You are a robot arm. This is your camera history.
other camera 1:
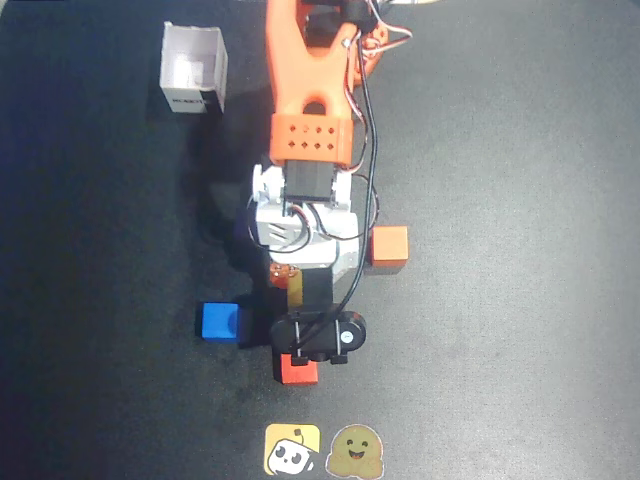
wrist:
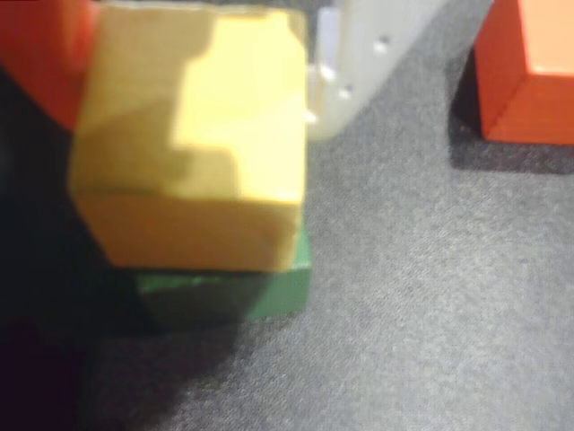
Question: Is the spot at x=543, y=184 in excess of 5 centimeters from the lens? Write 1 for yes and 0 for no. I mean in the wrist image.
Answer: 1

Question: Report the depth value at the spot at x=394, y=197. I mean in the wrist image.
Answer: 9.3 centimeters

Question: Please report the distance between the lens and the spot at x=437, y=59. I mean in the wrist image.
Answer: 10.0 centimeters

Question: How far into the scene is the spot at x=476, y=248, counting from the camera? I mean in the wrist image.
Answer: 9.2 centimeters

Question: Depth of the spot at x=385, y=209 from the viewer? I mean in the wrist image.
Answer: 9.2 centimeters

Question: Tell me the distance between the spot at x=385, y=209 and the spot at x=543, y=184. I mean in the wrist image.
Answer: 2.7 centimeters

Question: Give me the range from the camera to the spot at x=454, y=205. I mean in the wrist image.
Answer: 9.3 centimeters

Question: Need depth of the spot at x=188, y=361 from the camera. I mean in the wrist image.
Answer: 8.7 centimeters

